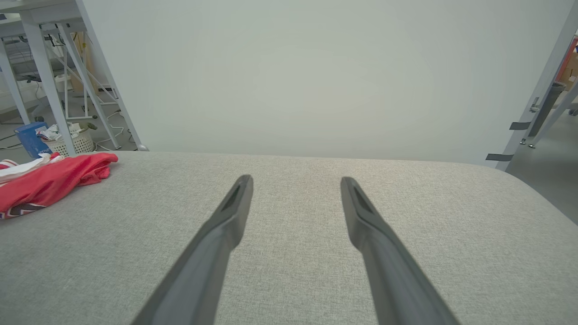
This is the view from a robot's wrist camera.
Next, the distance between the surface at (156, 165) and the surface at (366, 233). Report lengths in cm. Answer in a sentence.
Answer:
I'd say 48.4 cm.
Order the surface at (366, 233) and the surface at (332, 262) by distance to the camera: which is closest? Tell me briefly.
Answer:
Looks like the surface at (366, 233).
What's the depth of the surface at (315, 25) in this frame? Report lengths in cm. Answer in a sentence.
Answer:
The camera is 51.5 cm from the surface at (315, 25).
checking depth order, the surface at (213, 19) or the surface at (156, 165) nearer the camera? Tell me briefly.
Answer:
The surface at (156, 165), I think.
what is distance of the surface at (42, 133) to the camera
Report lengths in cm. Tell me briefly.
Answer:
About 123.3 cm.
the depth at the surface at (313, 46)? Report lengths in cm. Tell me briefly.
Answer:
About 53.8 cm from the camera.
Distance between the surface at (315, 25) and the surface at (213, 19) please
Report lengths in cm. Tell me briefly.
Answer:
roughly 25.8 cm
